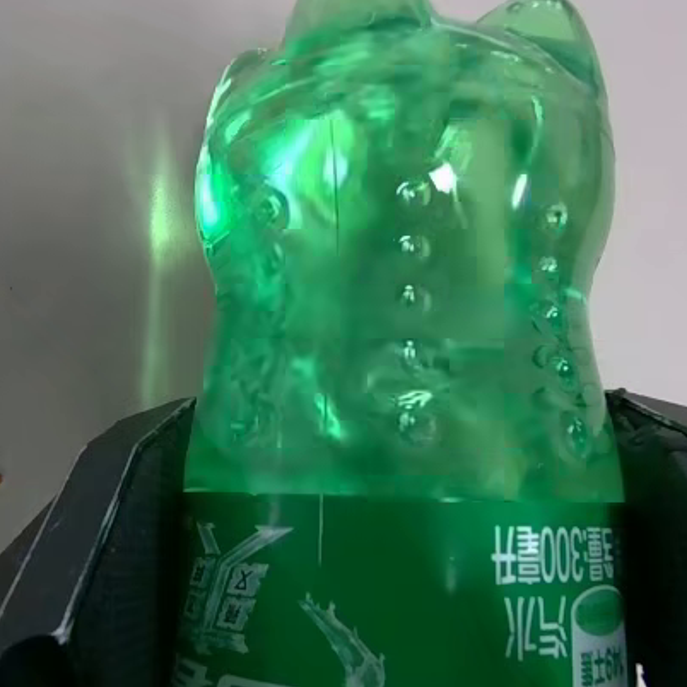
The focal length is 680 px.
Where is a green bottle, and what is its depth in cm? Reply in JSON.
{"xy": [405, 609], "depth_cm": 6.6}
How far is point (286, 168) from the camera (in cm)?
8.1
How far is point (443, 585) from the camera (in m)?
0.066
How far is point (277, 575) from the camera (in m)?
0.068
